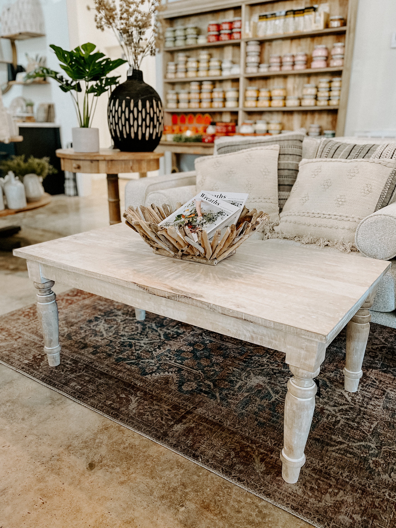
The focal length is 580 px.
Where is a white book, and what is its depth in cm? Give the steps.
Position in the image: (208, 212)
Opposite edges: (158, 224), (239, 208)
Apparent size = √((239 - 158)² + (224 - 208)²) = 83 px
True size ≈ 28.9 cm
Depth = focal length · true size / apparent size = 580 · 28.9 / 83 = 202.0 cm
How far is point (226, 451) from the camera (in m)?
1.88
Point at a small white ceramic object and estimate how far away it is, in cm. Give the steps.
Position in the image: (14, 192)
Opposite edges: (9, 170), (18, 208)
Apparent size = √((18 - 9)² + (208 - 170)²) = 39 px
True size ≈ 22.2 cm
Depth = focal length · true size / apparent size = 580 · 22.2 / 39 = 330.2 cm
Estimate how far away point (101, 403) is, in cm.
206.9
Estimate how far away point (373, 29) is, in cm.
377.2
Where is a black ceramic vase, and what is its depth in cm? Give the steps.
Position in the image: (135, 115)
Opposite edges: (133, 69), (138, 151)
Apparent size = √((138 - 133)² + (151 - 69)²) = 82 px
True size ≈ 41.9 cm
Depth = focal length · true size / apparent size = 580 · 41.9 / 82 = 296.4 cm
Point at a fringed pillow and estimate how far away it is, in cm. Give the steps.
Position in the image: (243, 176)
Opposite edges: (196, 163), (277, 186)
Apparent size = √((277 - 196)² + (186 - 163)²) = 84 px
True size ≈ 40.1 cm
Depth = focal length · true size / apparent size = 580 · 40.1 / 84 = 276.9 cm
